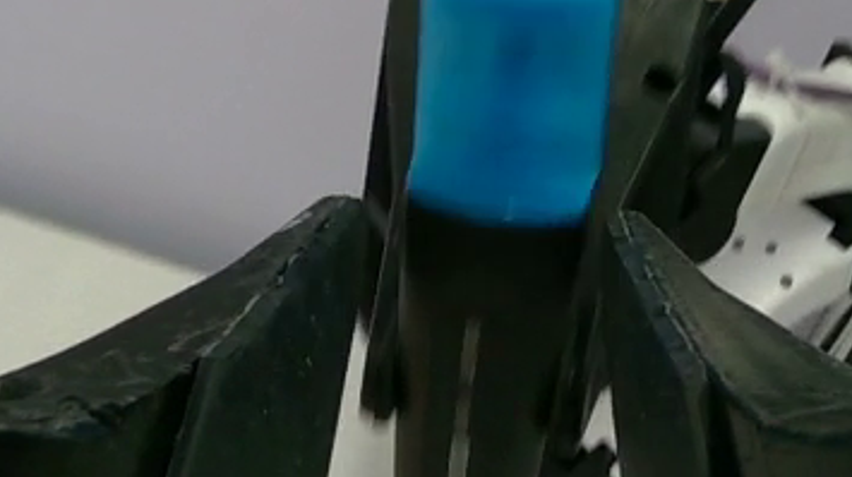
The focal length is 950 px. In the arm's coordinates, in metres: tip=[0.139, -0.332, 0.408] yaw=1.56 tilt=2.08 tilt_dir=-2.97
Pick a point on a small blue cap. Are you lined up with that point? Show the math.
Small blue cap: at (517, 46)
Spot straight below the gripper: (414, 393)
Error right in the image ≈ -0.005 m (as if seen from straight overhead; perspective puts the point's pixel right of the landing spot)
Error up in the image ≈ -0.013 m (as if seen from straight overhead; perspective puts the point's pixel above the landing spot)
Image right, in the arm's axes = (cos(yaw), sin(yaw)) = (cos(1.56), sin(1.56)) = (0.011, 1.000)
Image up, in the arm's axes = (-sin(yaw), cos(yaw)) = (-1.000, 0.011)
Move = error right × image right + error up × image up = -0.005 × (0.011, 1.000) + (-0.013) × (-1.000, 0.011) = (0.013, -0.005) m
Target = tip + move = (0.139, -0.332) + (0.013, -0.005) = (0.152, -0.337) m
Length of the move = √(0.013² + (-0.005)²) = 0.014 m
Lined up (within 0.02 m)? 0.014 < 0.02, so yes
